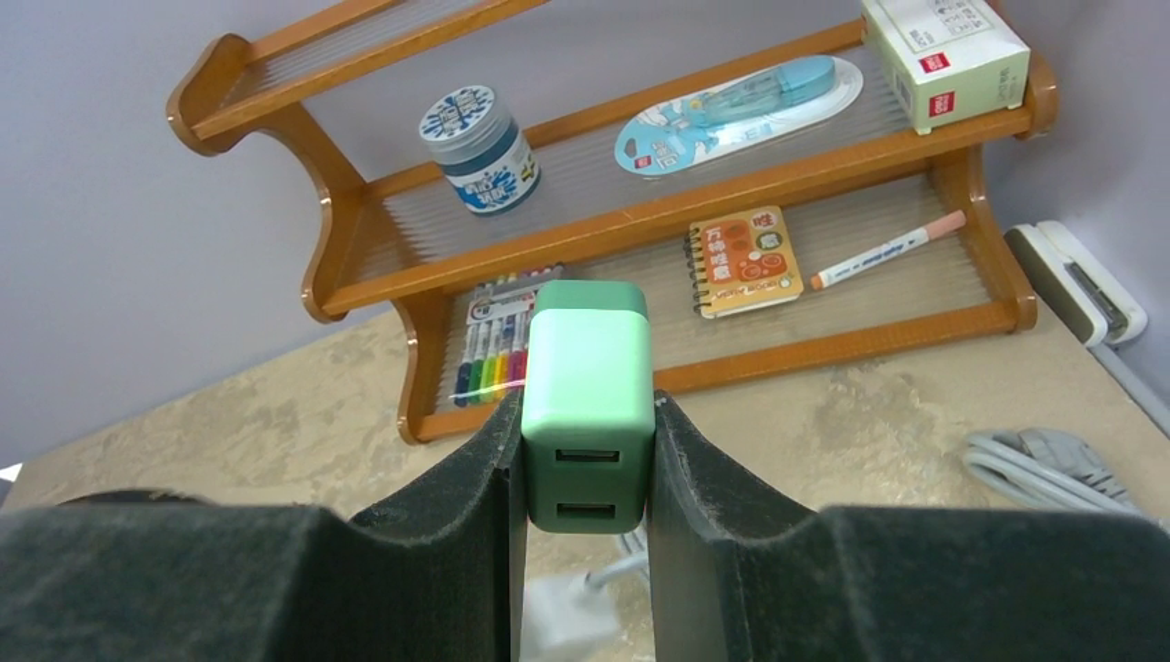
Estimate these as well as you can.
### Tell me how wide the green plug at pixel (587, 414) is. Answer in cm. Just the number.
2.5

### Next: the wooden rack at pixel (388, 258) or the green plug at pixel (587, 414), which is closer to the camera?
green plug

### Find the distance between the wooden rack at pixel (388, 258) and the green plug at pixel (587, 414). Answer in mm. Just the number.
391

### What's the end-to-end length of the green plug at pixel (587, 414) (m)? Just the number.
0.056

